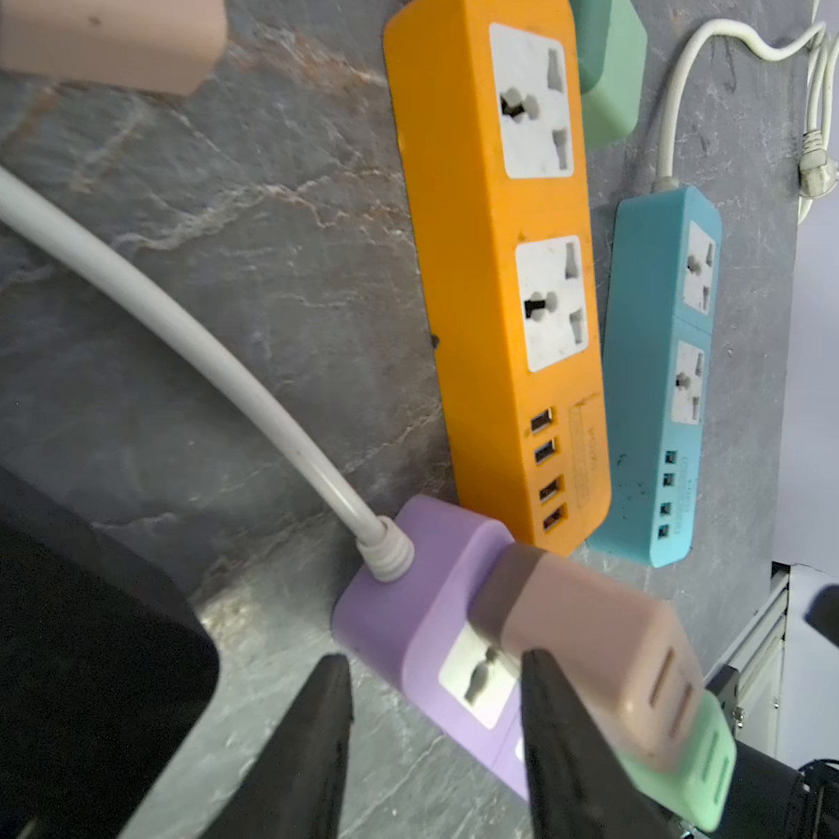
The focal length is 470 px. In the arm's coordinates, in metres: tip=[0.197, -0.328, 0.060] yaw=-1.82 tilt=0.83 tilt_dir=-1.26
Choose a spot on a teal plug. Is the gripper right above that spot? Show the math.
Teal plug: at (612, 36)
Where the gripper would land: (305, 604)
Offset right in the picture: about 0.098 m
Offset up in the picture: about 0.165 m
Picture right, in the arm's axes = (cos(yaw), sin(yaw)) = (cos(-1.82), sin(-1.82)) = (-0.247, -0.969)
Picture up, in the arm's axes = (-sin(yaw), cos(yaw)) = (0.969, -0.247)
Move = offset right * picture right + offset up * picture up = 0.098 * (-0.247, -0.969) + 0.165 * (0.969, -0.247) = (0.136, -0.136) m
Goal = tip + move = (0.197, -0.328) + (0.136, -0.136) = (0.333, -0.464) m
Distance to move = sqrt(0.136^2 + (-0.136)^2) = 0.192 m
Lined up (within 0.02 m)? 0.192 >= 0.02, so no
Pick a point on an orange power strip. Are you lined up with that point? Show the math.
Orange power strip: at (482, 59)
Where the gripper would land: (305, 604)
Offset right in the picture: about 0.030 m
Offset up in the picture: about 0.129 m
Picture right, in the arm's axes = (cos(yaw), sin(yaw)) = (cos(-1.82), sin(-1.82)) = (-0.247, -0.969)
Picture up, in the arm's axes = (-sin(yaw), cos(yaw)) = (0.969, -0.247)
Move = offset right * picture right + offset up * picture up = 0.030 * (-0.247, -0.969) + 0.129 * (0.969, -0.247) = (0.118, -0.061) m
Goal = tip + move = (0.197, -0.328) + (0.118, -0.061) = (0.315, -0.389) m
Distance to move = sqrt(0.118^2 + (-0.061)^2) = 0.133 m
Lined up (within 0.02 m)? 0.133 >= 0.02, so no
